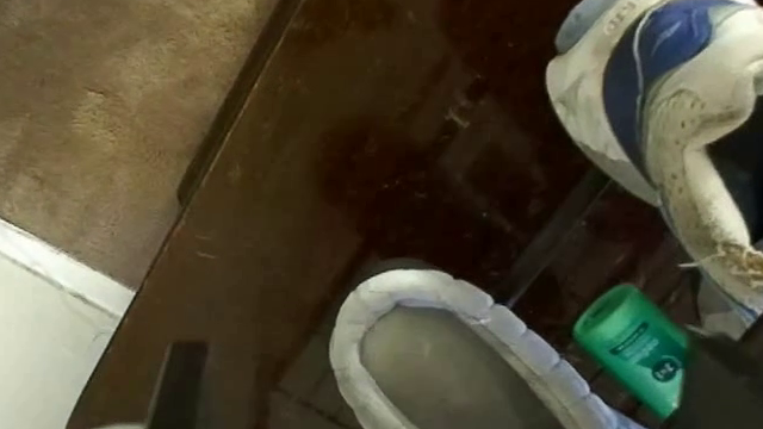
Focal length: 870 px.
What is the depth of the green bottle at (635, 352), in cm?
40.7
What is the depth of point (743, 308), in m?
0.351
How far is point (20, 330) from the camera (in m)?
1.232
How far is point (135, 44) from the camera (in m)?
1.310
